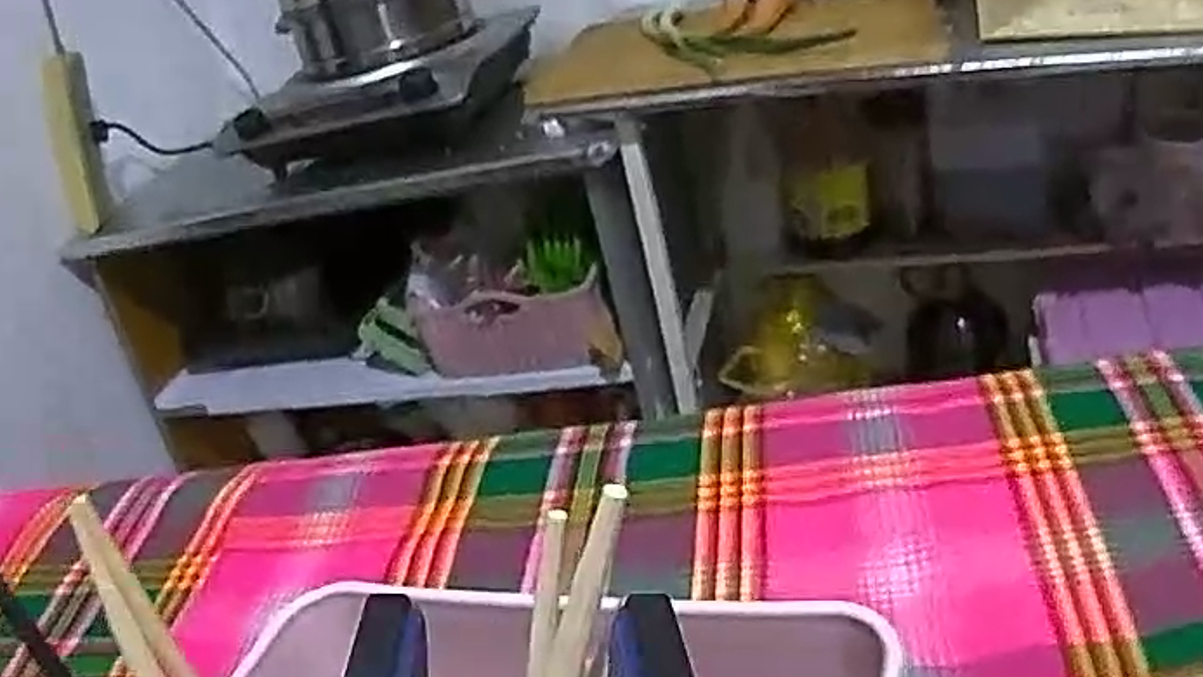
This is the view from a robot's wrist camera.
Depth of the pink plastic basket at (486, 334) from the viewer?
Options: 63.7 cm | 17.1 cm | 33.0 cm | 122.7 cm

122.7 cm

